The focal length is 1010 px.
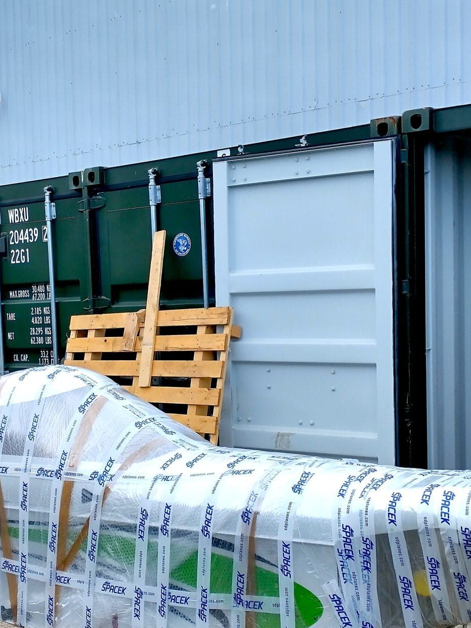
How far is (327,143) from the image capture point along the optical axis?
5.79 m

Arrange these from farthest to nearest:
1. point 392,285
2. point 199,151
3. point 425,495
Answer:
point 199,151, point 392,285, point 425,495

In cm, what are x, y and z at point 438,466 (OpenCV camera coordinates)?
(111, 85, 567)

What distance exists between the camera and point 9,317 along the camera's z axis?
7487mm

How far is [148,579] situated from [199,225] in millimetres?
3483

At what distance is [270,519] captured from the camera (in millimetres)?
2966

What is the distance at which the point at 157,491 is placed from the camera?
3.22 meters

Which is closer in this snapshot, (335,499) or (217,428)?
(335,499)

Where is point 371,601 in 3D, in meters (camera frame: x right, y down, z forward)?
(0.38, 0.80, 2.82)

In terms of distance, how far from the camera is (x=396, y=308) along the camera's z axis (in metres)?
5.59

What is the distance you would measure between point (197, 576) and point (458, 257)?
3367mm

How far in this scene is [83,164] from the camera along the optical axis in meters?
12.0

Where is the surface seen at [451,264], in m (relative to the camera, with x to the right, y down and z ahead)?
(1.21, -0.27, 5.86)

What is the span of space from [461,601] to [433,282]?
124 inches

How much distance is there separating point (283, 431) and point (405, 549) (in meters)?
3.21

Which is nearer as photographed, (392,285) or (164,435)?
(164,435)

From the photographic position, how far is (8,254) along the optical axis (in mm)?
7484

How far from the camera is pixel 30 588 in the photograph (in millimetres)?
3543

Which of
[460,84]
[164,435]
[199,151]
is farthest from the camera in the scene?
[199,151]

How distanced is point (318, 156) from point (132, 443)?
9.42ft

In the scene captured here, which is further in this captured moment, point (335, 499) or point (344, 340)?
point (344, 340)

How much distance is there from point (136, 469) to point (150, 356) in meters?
3.01

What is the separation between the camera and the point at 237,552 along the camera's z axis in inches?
119
